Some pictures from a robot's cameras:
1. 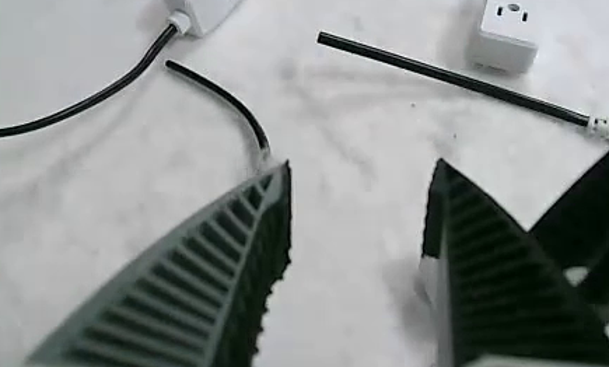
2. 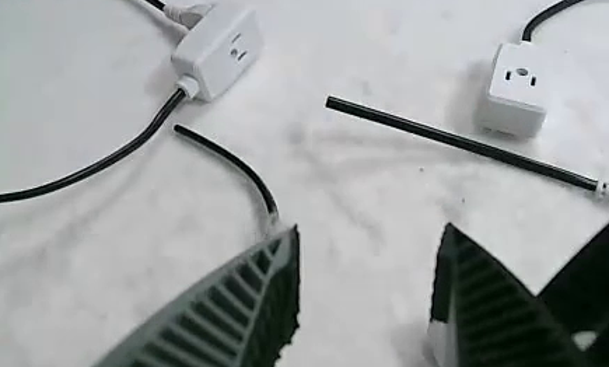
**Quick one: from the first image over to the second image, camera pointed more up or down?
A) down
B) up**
B) up

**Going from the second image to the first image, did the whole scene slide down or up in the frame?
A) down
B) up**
B) up

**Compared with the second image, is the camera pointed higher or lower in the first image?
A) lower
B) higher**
A) lower

